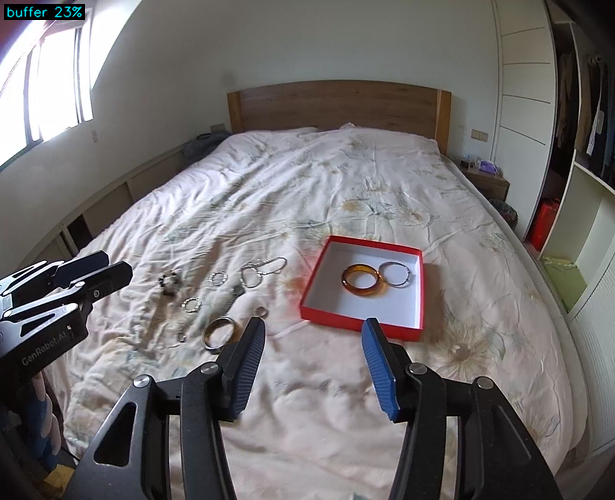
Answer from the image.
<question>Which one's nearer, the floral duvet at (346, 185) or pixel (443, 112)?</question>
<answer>The floral duvet at (346, 185)</answer>
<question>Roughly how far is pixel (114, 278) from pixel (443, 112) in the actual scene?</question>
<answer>208 cm</answer>
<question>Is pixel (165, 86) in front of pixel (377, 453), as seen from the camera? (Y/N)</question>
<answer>N</answer>
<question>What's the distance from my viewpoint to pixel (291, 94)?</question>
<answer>157 cm</answer>
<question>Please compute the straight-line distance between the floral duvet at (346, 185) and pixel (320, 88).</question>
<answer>127 cm</answer>
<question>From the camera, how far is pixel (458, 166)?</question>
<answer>145 cm</answer>
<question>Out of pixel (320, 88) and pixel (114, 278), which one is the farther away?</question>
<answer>Pixel (320, 88)</answer>
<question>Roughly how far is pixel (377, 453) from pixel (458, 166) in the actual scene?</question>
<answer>188 cm</answer>
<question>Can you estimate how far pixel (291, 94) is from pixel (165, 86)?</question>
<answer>111 cm</answer>
